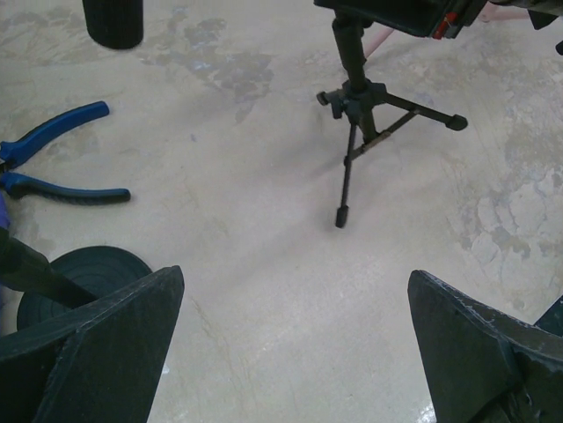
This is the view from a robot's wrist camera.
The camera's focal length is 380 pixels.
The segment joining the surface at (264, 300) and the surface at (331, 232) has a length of 99 millimetres.
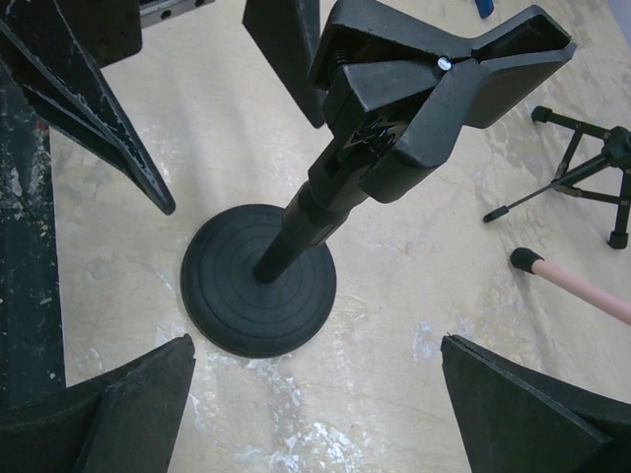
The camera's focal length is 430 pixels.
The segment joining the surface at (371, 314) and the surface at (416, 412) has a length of 78 millimetres.
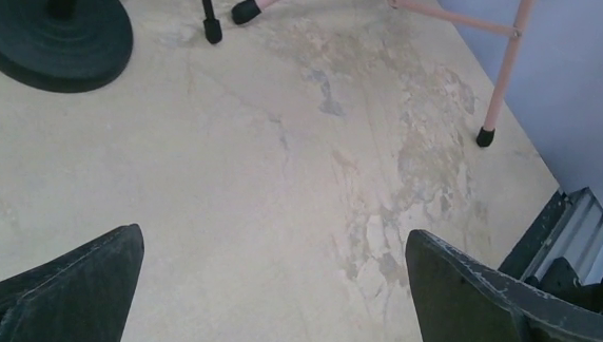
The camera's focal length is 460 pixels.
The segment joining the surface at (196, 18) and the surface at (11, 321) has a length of 380 millimetres.
